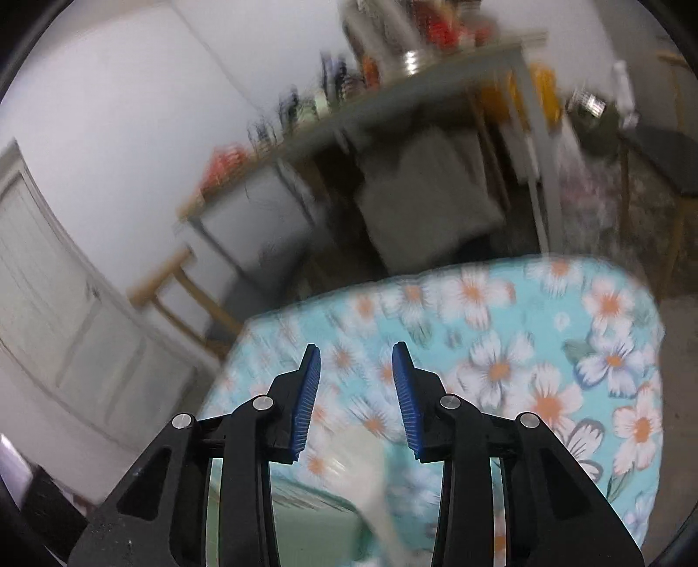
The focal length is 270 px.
### How much is the distance from the point at <222, 198> to the point at <497, 219> (mm)? Roughly is fine.
As the crow flies, the point at <222, 198> to the point at <497, 219> is 1017 mm.

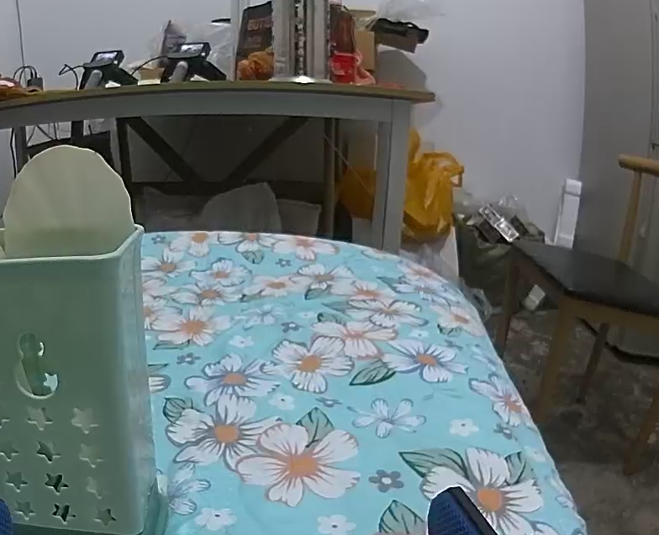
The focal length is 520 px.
### How much is the distance from the point at <116, 61> to the point at <519, 531> (mm)? Roughly is fine.
As the crow flies, the point at <116, 61> to the point at <519, 531> is 1463 mm.

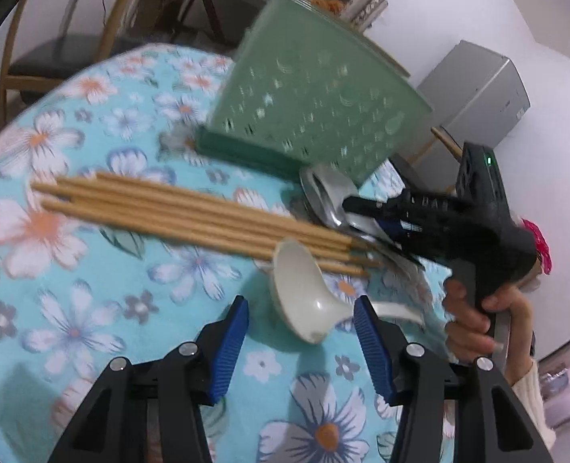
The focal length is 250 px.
### How much is the distance from the point at <173, 90> to the point at <154, 72> (mm)? Roughly is fine.
As the crow flies, the point at <173, 90> to the point at <154, 72> is 55 mm.

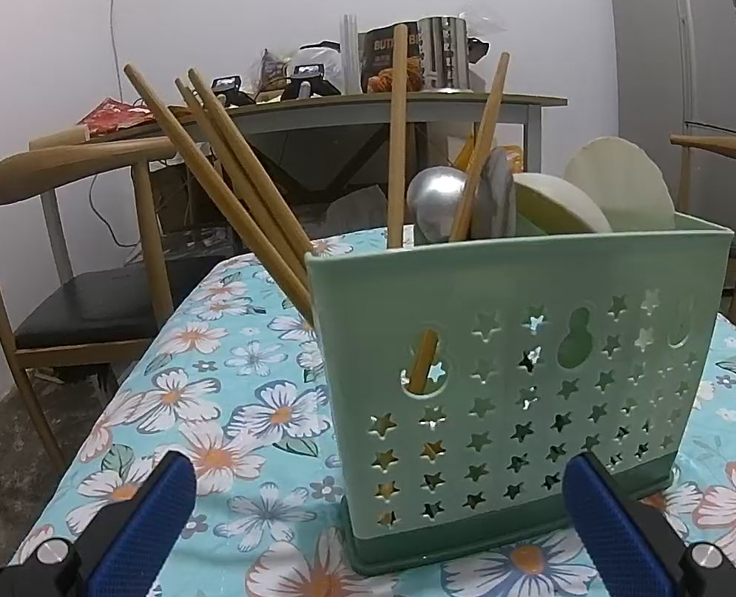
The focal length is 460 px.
### How much is the distance from the point at <592, 24> to the point at <585, 5> (mm)? Roughly is fine.
As the crow flies, the point at <592, 24> to the point at <585, 5> is 110 mm.

